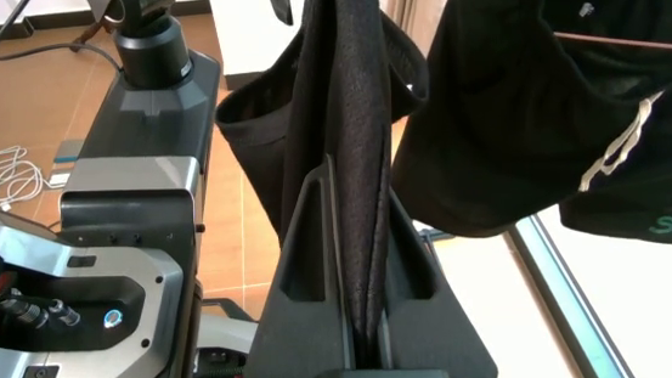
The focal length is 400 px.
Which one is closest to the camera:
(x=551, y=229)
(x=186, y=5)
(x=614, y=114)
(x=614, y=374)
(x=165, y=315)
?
(x=165, y=315)

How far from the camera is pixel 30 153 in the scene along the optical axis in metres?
1.652

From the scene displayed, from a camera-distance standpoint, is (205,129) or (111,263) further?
(205,129)

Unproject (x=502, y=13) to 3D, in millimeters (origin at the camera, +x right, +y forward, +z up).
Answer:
(182, 443, 192)

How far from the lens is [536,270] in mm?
1332

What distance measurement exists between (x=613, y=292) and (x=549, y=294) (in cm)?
17.5

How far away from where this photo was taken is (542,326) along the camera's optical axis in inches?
49.40

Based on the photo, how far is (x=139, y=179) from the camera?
0.426 meters

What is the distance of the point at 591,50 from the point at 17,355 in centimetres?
64.3

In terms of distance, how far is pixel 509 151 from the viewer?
569mm

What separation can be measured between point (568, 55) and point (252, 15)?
62.29 inches

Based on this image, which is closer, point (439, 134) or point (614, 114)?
point (614, 114)

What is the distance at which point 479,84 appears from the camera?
1.678 ft

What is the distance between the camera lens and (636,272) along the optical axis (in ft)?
3.864

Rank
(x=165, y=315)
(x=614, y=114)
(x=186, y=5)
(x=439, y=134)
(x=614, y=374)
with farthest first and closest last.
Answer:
(x=186, y=5)
(x=614, y=374)
(x=439, y=134)
(x=614, y=114)
(x=165, y=315)

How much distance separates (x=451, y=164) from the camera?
25.09 inches

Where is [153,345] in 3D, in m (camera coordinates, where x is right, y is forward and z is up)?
(-0.160, 0.332, -0.138)

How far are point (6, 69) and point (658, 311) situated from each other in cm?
304.6

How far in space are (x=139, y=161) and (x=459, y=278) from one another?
1175 mm

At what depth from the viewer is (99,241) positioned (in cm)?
40.0

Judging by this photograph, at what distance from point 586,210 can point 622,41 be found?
0.918ft

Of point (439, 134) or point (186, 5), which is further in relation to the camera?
point (186, 5)

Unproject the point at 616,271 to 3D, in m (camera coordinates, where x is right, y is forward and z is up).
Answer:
(0.857, 1.233, -0.253)
